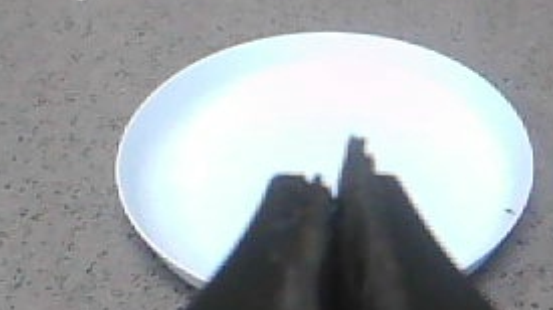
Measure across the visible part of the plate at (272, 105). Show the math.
Actual size ≈ 18.4 cm
Edges: (116, 165), (530, 143)
Apparent size = √((530 − 116)² + (165 − 143)²) = 415 px
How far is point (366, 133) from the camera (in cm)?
48.0
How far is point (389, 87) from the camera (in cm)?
50.1
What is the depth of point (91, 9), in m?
0.58
